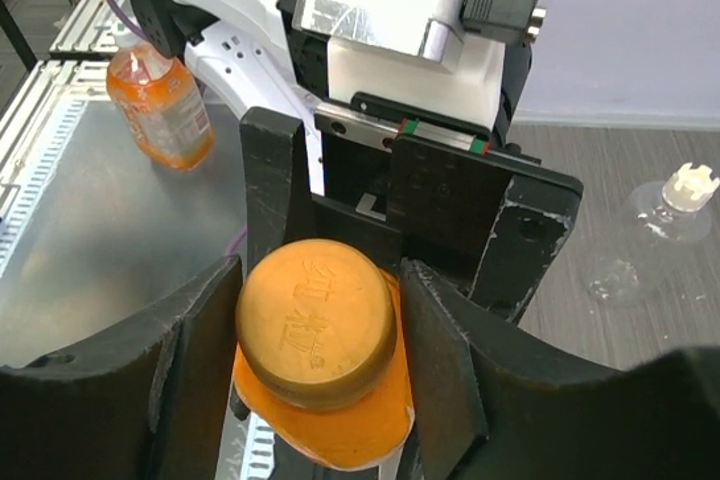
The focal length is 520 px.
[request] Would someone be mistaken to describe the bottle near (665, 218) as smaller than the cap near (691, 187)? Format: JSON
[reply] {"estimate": "yes"}
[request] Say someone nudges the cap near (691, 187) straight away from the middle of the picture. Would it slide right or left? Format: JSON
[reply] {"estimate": "right"}
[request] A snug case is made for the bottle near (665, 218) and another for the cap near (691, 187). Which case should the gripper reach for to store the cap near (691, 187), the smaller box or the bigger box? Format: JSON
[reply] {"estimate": "the smaller box"}
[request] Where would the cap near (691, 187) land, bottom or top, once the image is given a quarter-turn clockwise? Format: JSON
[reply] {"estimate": "bottom"}
